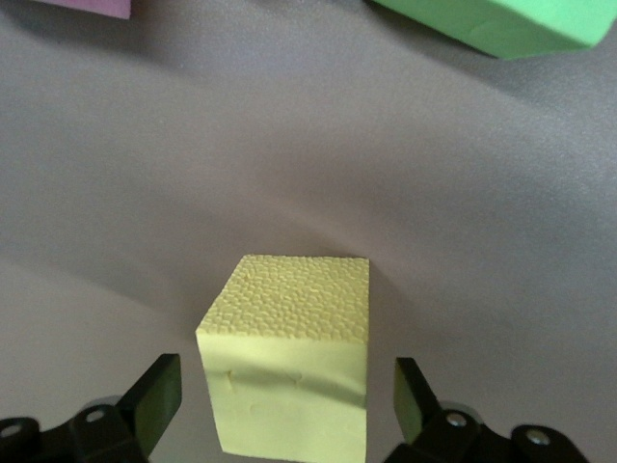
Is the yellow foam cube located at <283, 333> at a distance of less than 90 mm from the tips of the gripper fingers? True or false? True.
